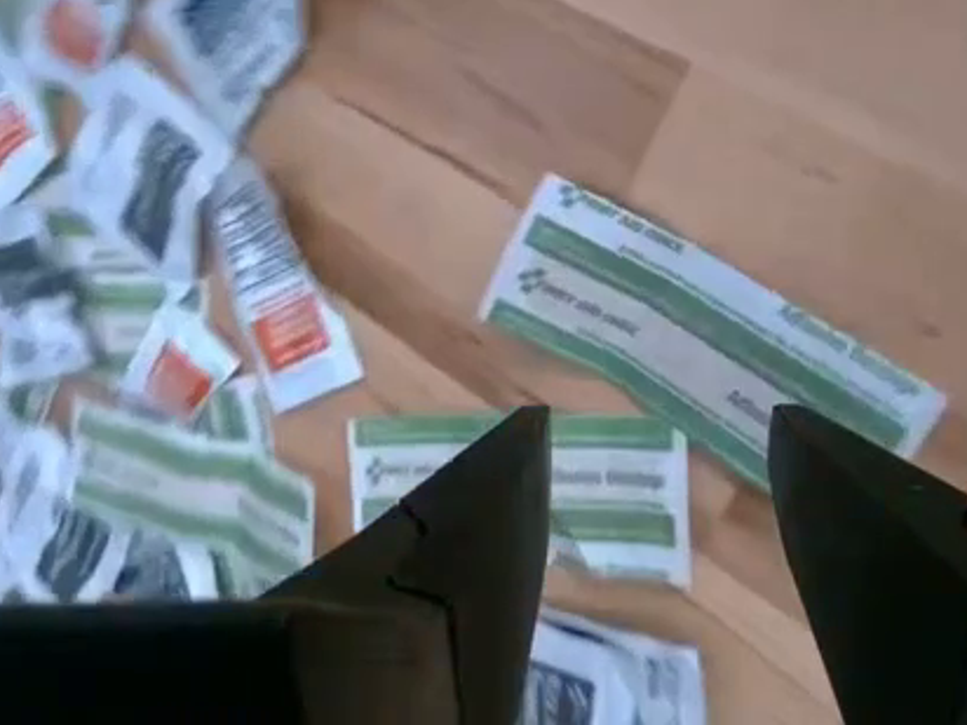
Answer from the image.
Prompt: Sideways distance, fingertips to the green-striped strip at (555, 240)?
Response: Left: 1.9 cm.

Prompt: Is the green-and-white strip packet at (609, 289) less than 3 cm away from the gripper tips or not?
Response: No.

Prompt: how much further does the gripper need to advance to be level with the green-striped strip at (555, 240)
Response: About 6.3 cm.

